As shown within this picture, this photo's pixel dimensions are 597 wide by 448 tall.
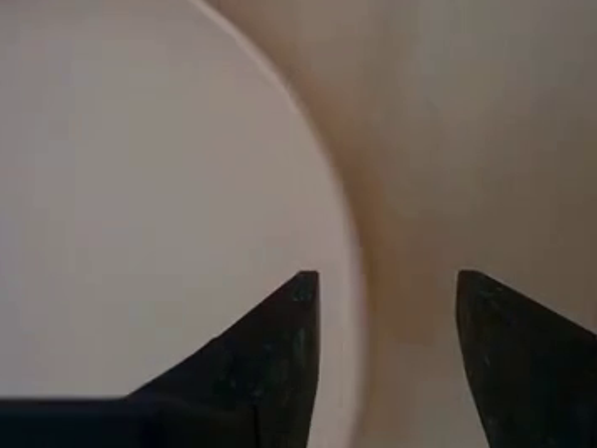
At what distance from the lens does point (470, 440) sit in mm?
127

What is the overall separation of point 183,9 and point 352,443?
11.6cm

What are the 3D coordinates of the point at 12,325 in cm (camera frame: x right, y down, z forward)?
(-8.8, 3.1, 17.7)

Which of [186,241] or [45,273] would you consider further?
[45,273]

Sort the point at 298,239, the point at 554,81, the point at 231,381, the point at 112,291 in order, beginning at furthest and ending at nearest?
the point at 112,291 > the point at 298,239 > the point at 554,81 > the point at 231,381

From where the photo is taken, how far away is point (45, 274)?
0.557 ft

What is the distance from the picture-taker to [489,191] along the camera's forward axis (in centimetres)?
12.0

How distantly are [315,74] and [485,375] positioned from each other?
8.0 centimetres

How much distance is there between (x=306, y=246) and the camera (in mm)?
132

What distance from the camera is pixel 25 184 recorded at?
0.169 m

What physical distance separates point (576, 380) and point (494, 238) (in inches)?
2.41

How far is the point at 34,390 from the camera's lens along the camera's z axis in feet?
0.573

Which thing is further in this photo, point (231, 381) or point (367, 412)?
point (367, 412)

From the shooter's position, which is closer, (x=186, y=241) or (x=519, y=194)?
(x=519, y=194)

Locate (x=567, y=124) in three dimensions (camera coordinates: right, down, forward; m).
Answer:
(0.059, -0.022, 0.112)

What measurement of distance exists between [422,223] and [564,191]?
0.106 ft

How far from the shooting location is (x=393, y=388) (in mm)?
133

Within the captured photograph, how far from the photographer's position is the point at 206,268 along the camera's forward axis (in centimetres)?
14.8

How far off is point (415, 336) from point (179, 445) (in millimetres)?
98

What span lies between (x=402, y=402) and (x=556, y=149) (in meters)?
0.070

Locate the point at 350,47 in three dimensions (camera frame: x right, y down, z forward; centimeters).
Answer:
(1.3, -4.2, 12.8)

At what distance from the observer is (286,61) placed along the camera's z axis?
13.4cm

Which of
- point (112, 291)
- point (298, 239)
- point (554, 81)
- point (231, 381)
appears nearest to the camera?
point (231, 381)
